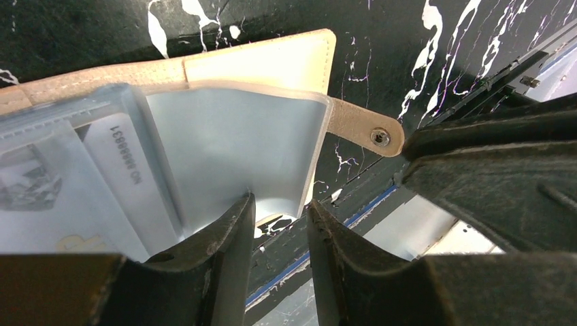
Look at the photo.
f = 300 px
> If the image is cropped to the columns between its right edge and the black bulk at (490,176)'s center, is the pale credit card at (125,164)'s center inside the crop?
No.
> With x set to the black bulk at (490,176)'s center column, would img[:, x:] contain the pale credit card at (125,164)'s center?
No.
